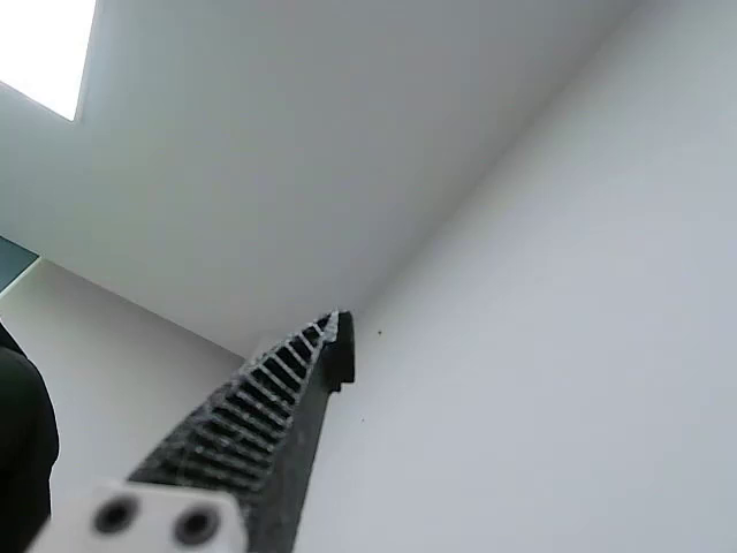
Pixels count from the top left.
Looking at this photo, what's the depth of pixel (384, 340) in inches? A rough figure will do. ~51 inches
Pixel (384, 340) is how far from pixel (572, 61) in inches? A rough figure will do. ~30 inches
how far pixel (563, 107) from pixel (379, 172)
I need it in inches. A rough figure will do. ~18 inches
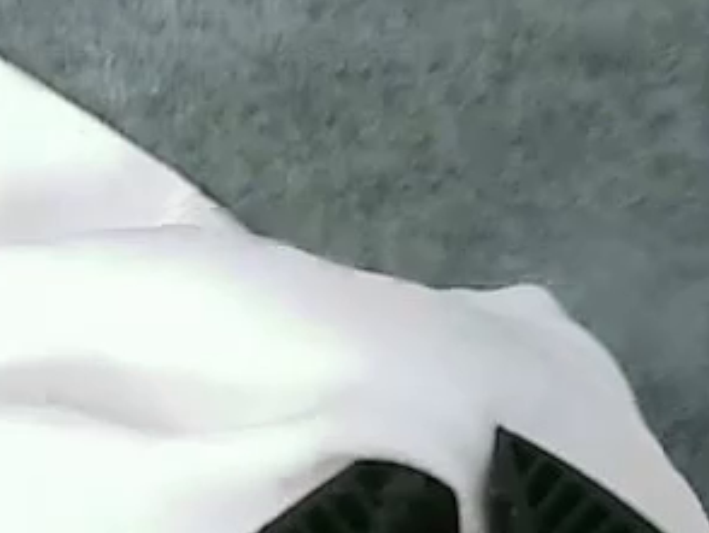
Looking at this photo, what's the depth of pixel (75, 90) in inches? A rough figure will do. ~12 inches
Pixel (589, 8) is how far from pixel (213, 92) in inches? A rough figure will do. ~4 inches
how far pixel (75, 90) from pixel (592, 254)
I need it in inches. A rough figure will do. ~6 inches
